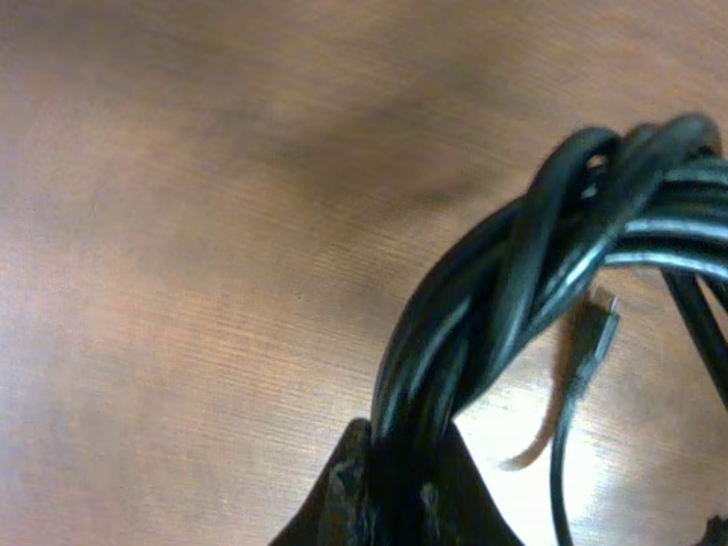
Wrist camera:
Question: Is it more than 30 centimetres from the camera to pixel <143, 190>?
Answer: No

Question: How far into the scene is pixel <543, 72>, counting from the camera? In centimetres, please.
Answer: 17.6 centimetres

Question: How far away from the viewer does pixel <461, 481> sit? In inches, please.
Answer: 2.7 inches

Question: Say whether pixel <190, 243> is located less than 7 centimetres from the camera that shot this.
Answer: No

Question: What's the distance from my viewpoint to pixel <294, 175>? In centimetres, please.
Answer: 17.2 centimetres

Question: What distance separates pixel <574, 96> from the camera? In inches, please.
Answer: 7.1 inches

